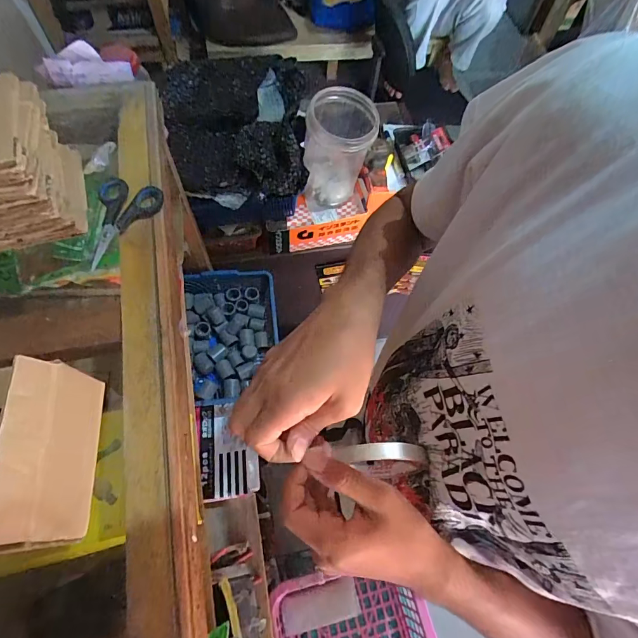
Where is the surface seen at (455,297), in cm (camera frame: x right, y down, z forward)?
(10.4, -1.7, 29.5)

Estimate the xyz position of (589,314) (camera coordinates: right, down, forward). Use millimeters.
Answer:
(142, -2, 204)

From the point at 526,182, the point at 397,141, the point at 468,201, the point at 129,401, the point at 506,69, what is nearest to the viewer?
the point at 526,182

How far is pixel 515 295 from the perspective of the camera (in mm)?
242

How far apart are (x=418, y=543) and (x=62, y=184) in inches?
18.17

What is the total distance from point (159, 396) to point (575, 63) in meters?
0.38

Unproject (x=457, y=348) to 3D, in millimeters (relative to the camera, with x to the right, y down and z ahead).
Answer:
(102, 22, 285)

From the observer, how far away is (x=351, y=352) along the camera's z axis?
291 mm

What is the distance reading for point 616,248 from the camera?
20.2cm

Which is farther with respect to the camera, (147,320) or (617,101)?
(147,320)

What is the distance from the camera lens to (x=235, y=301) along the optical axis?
2.870 ft

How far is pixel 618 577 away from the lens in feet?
0.70

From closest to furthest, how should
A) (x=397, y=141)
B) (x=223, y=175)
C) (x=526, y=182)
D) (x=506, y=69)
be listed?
(x=526, y=182) < (x=223, y=175) < (x=397, y=141) < (x=506, y=69)

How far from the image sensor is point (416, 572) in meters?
0.28

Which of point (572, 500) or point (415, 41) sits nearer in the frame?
point (572, 500)

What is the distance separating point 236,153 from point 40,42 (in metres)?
0.94

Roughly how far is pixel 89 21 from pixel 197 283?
39.76 inches

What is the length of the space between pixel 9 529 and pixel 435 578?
286 mm

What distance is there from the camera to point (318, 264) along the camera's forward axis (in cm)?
104.1

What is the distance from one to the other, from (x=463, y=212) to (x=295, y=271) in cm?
77.5

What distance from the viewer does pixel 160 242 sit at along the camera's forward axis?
16.54 inches

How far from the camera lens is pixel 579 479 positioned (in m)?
0.21
